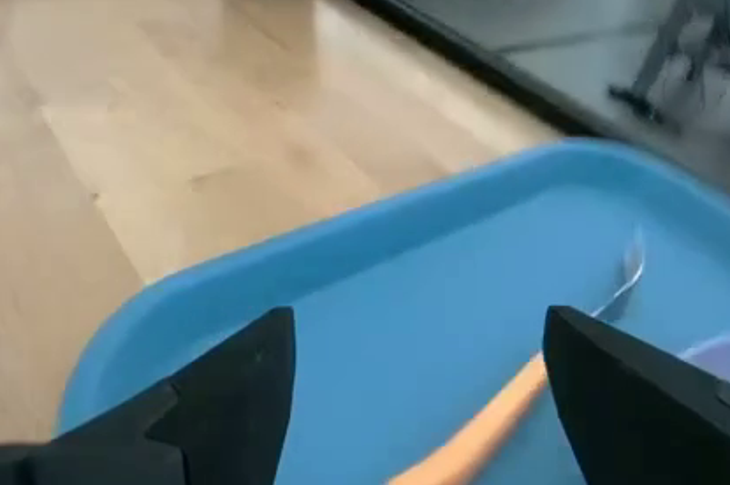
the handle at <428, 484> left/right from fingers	Right by 1 cm
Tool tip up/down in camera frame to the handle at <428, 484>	Down
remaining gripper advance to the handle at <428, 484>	4 cm
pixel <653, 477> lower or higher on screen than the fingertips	Lower
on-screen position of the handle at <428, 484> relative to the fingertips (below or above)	Below
